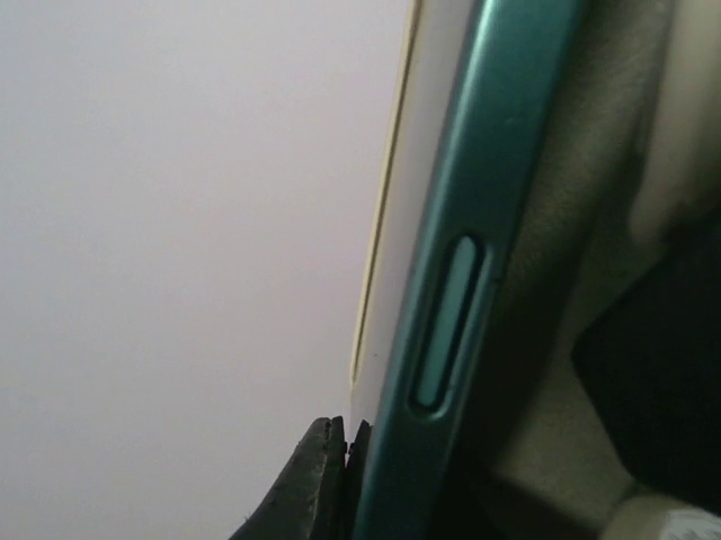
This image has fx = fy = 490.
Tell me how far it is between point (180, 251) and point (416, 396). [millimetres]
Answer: Close to 336 millimetres.
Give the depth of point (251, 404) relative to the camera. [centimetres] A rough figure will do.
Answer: It's 40 centimetres away.
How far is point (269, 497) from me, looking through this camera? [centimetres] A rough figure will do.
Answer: It's about 6 centimetres away.
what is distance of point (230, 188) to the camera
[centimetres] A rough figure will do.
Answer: 35 centimetres or so.
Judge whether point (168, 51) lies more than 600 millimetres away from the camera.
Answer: no
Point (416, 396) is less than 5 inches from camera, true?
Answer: yes
